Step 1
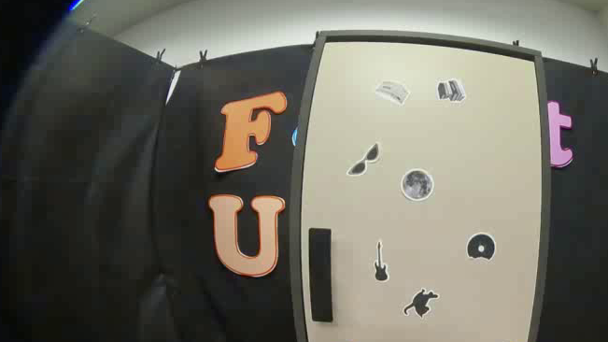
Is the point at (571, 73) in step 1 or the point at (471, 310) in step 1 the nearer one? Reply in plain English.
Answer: The point at (471, 310) in step 1, I think.
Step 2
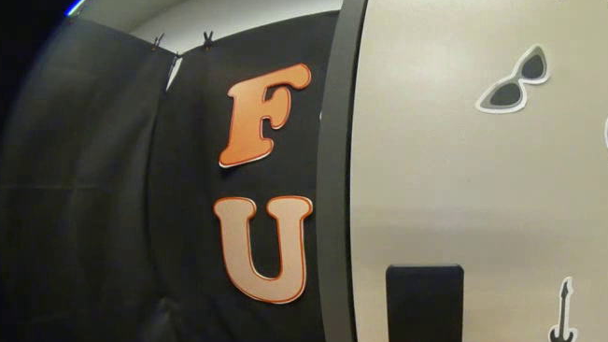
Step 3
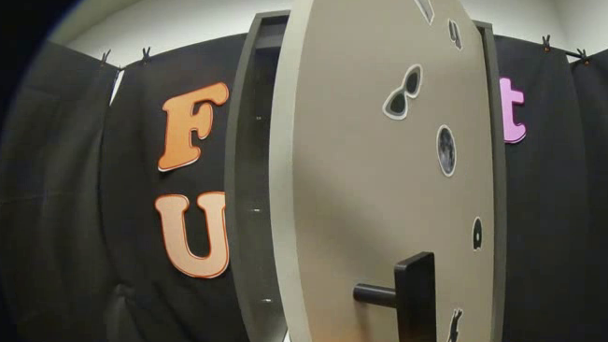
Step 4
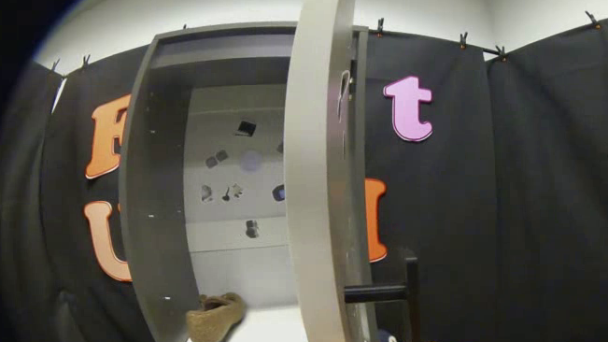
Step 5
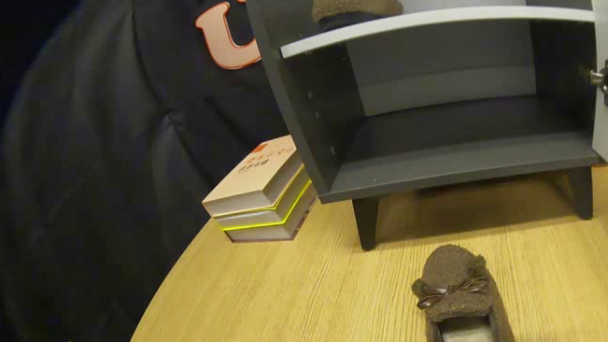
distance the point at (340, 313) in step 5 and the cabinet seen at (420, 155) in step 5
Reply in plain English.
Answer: My estimate is 0.249 m.
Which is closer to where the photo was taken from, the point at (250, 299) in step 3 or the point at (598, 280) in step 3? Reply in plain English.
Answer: Closer: the point at (250, 299) in step 3
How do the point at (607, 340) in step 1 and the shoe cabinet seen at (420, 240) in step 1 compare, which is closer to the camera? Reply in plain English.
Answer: The shoe cabinet seen at (420, 240) in step 1 is closest.
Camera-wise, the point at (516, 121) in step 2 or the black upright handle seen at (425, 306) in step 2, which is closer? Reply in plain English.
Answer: The black upright handle seen at (425, 306) in step 2 is nearer.
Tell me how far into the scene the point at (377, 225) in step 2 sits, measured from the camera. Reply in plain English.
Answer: Around 0.147 m.
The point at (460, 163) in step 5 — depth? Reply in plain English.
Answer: I'd say 0.316 m.
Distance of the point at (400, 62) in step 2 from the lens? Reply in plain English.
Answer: Somewhere near 0.159 m.
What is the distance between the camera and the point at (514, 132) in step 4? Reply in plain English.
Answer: The camera is 0.878 m from the point at (514, 132) in step 4.
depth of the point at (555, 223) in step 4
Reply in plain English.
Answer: Depth: 0.692 m.
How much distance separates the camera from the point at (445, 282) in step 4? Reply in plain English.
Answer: 0.851 m.
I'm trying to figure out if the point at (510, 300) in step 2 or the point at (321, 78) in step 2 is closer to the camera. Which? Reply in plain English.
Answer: the point at (510, 300) in step 2
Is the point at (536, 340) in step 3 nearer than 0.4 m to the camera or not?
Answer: no
